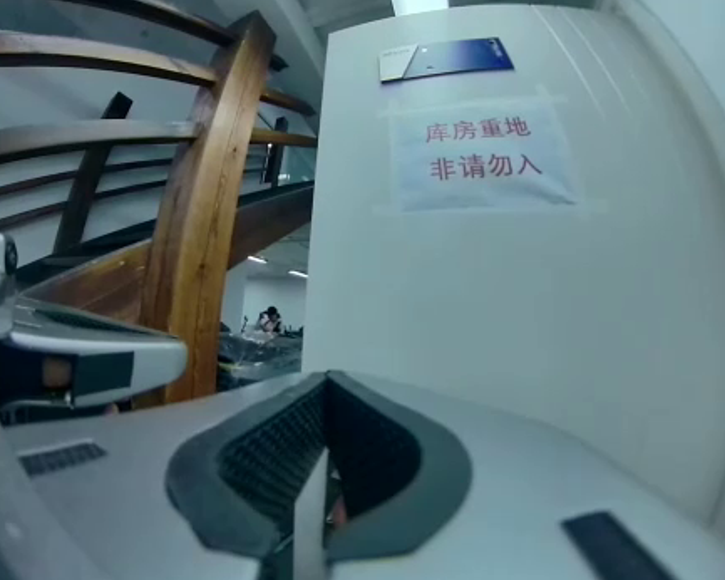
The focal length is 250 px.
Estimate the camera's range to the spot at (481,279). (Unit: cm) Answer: 35.4
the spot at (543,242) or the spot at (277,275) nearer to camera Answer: spot at (543,242)
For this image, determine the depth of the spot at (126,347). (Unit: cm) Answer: 9.4
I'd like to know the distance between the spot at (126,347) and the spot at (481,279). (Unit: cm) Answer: 38.8
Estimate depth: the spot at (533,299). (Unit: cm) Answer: 33.4
